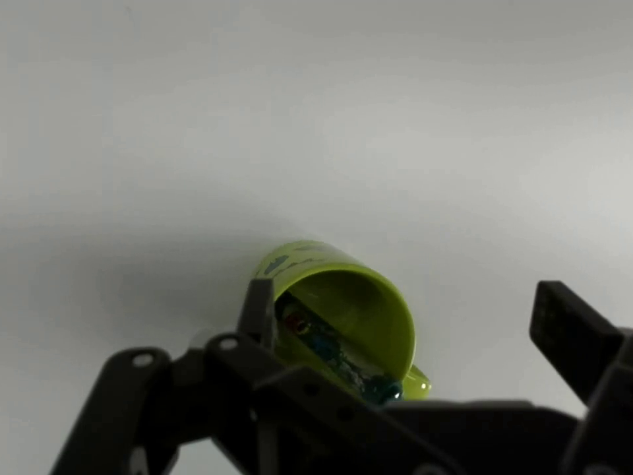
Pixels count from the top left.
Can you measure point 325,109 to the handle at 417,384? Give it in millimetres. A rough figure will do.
184 millimeters

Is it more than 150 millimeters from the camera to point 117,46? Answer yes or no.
yes

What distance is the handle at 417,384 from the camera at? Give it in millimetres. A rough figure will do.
283 millimeters

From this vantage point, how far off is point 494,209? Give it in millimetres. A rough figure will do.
355 millimeters

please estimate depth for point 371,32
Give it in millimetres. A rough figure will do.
322 millimeters

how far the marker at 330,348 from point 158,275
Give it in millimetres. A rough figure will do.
129 millimeters

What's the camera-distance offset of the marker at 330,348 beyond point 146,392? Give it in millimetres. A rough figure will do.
166 millimeters

